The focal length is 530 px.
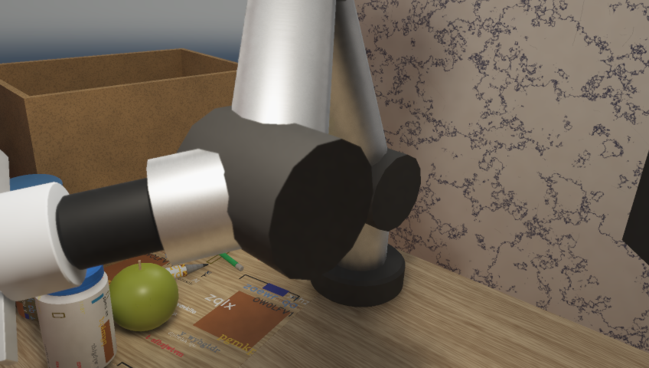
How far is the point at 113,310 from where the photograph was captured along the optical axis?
0.519 meters

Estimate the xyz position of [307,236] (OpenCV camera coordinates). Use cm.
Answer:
(-1.0, 3.0, 30.2)

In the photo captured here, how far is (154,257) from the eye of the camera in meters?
0.681

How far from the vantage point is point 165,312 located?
0.531 metres

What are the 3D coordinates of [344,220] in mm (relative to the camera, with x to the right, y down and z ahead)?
(12, 22, 324)

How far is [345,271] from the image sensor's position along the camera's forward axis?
23.86 inches

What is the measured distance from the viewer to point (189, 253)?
30.9 cm

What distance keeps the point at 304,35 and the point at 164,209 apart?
5.83 inches

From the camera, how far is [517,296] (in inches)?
36.73

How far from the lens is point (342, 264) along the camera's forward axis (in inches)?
24.06

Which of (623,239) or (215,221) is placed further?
(623,239)

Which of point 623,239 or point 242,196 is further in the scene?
point 623,239

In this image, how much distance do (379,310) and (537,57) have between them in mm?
471

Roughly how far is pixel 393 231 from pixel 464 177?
0.205 metres

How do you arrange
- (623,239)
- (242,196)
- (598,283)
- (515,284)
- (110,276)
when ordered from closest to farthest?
(242,196), (623,239), (110,276), (598,283), (515,284)

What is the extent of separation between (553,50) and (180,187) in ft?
2.211

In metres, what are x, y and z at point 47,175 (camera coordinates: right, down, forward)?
(-0.284, -0.008, 0.543)

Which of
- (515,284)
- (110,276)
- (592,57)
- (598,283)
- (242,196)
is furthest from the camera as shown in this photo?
(515,284)

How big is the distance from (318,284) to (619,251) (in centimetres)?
49.3

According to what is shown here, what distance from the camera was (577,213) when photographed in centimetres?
82.7

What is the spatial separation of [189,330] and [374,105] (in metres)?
0.300

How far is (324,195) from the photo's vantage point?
30.3cm
